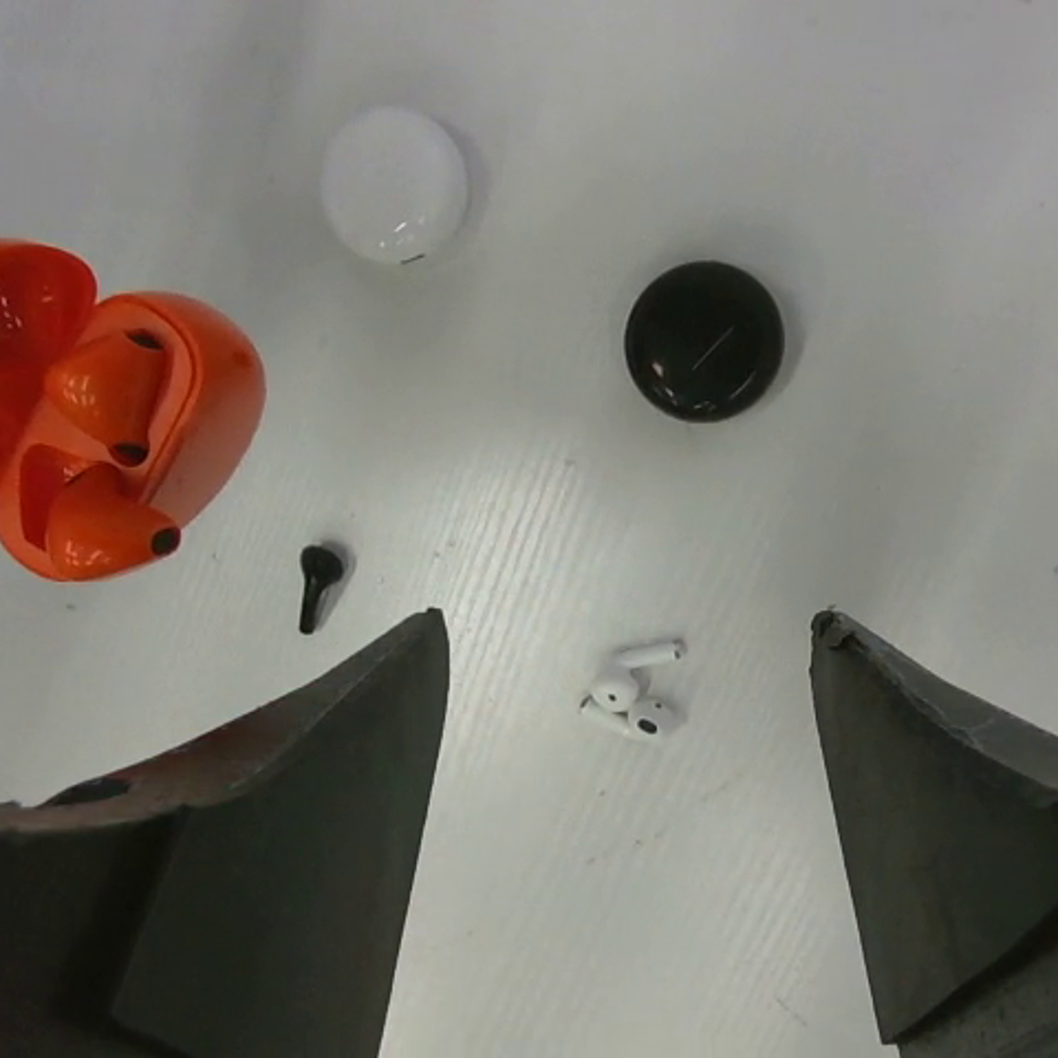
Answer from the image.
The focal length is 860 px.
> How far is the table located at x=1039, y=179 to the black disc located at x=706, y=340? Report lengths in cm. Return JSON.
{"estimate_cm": 11.0}
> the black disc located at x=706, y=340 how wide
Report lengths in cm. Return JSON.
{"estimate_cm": 4.8}
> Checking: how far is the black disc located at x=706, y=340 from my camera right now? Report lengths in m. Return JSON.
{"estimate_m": 0.257}
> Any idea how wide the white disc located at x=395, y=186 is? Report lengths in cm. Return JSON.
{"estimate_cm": 4.9}
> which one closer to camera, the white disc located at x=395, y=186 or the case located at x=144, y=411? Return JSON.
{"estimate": "case"}
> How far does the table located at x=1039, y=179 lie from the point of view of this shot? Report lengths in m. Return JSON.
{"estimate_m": 0.255}
